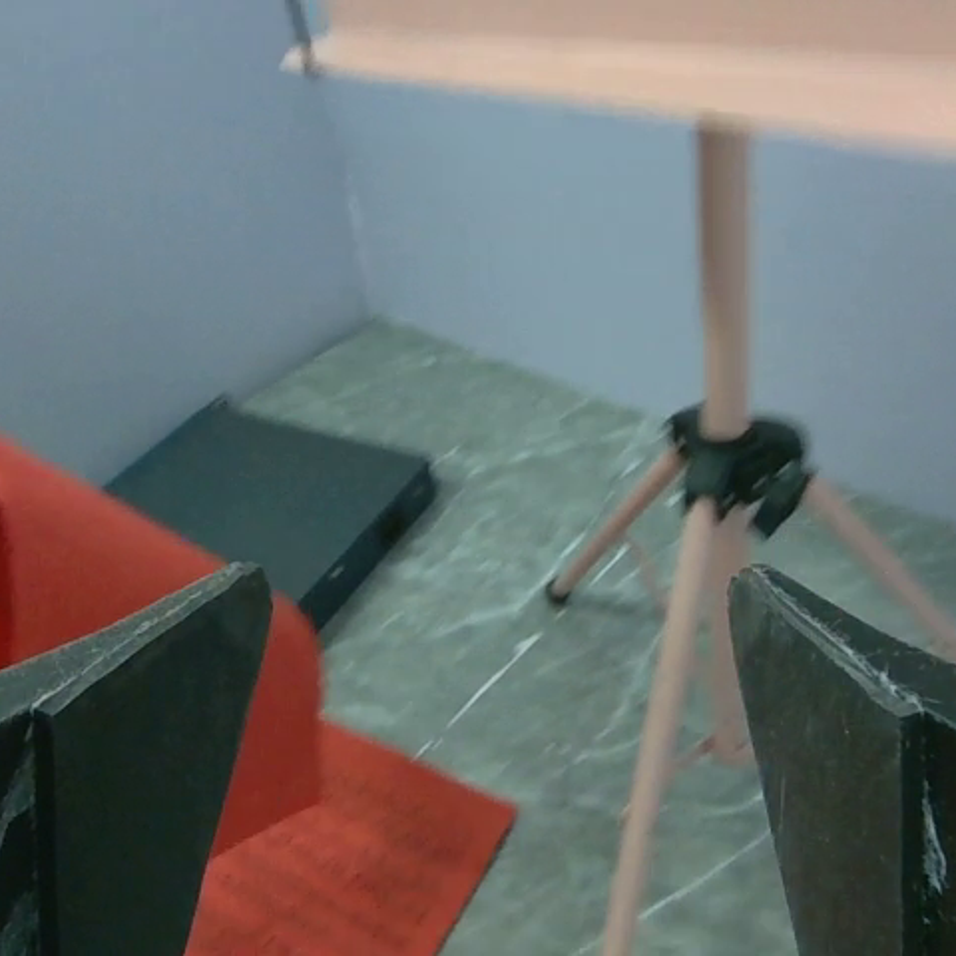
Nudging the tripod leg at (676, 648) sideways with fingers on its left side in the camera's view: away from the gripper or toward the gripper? away from the gripper
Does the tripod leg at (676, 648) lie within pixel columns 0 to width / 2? no
